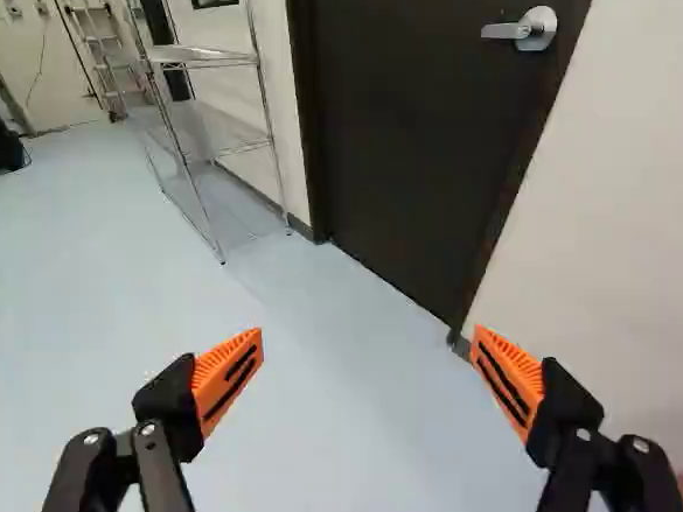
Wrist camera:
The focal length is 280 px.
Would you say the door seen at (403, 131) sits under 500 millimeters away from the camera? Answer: no
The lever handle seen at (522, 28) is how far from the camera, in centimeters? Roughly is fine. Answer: 53 centimeters
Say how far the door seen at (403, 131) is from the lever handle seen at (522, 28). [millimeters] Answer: 392 millimeters
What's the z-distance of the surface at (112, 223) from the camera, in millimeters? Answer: 1845 millimeters
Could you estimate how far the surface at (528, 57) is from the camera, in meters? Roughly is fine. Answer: 0.57 meters
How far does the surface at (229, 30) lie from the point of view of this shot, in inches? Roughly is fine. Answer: 51 inches
